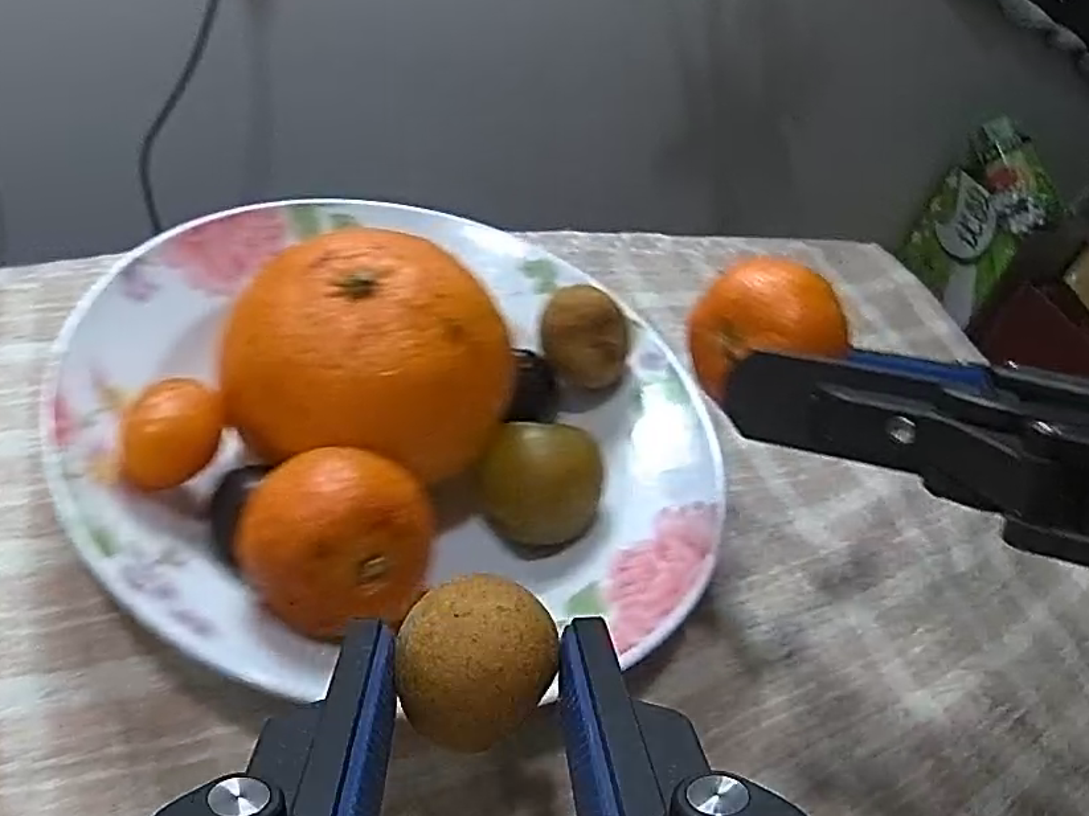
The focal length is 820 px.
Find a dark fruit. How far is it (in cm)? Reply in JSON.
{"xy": [541, 393], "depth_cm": 23.2}
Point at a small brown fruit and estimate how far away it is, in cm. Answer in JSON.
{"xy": [475, 643], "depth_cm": 10.9}
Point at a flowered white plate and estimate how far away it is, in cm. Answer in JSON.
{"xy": [151, 322], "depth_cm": 21.0}
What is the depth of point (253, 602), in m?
0.17
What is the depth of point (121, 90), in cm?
37.9
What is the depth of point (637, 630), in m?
0.17
